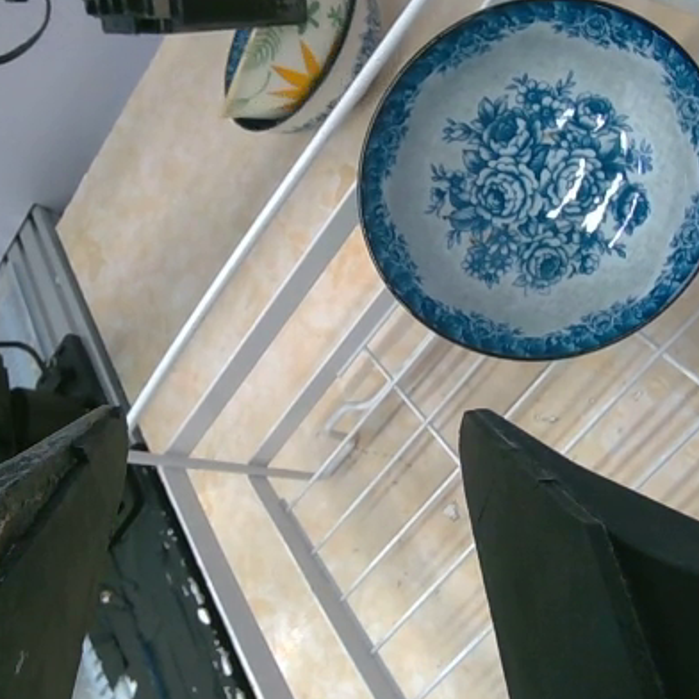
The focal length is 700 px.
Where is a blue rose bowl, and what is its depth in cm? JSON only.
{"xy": [546, 173], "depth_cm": 26.9}
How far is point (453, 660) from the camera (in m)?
0.315
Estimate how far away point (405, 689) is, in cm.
33.0
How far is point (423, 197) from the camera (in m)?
0.272
